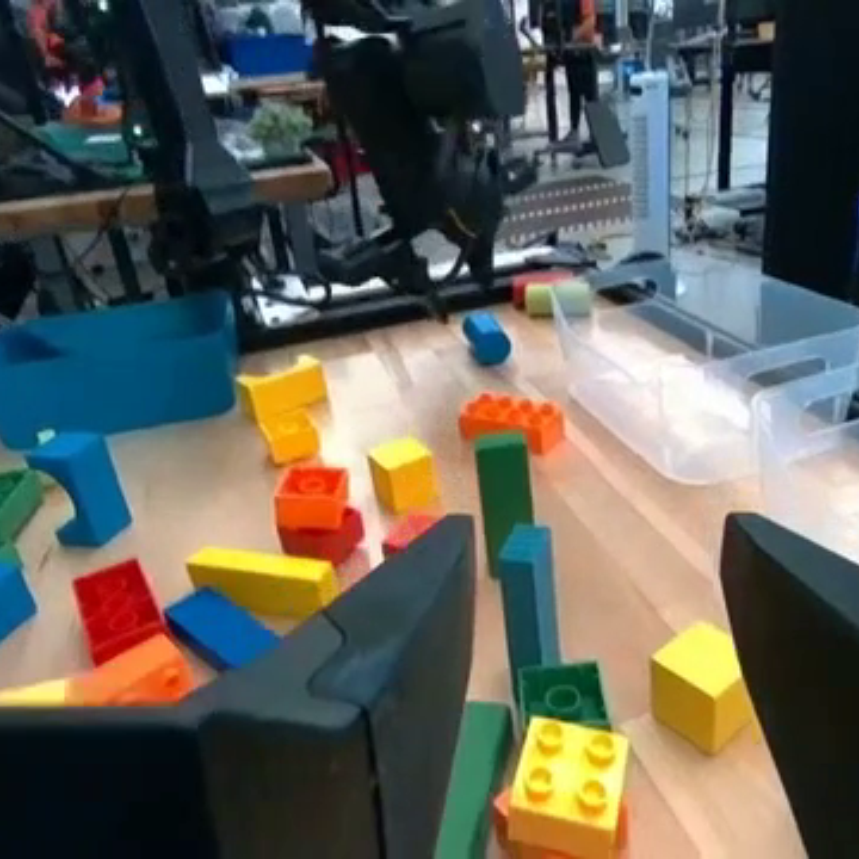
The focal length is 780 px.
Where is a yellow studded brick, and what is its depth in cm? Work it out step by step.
Location: (566, 776)
Endpoints: (512, 786), (624, 790)
Apparent span = sqrt((624 - 512)^2 + (790 - 786)^2) = 112 px
Real span ≈ 3.4 cm
Distance from the camera = focal length * real span / apparent span = 780 * 3.4 / 112 = 23.7 cm
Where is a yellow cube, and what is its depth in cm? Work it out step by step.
Location: (700, 681)
Endpoints: (679, 632), (713, 752)
Apparent span = sqrt((713 - 679)^2 + (752 - 632)^2) = 125 px
Real span ≈ 4.4 cm
Distance from the camera = focal length * real span / apparent span = 780 * 4.4 / 125 = 27.5 cm
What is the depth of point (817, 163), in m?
2.049
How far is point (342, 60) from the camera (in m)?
0.509
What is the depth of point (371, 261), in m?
0.561
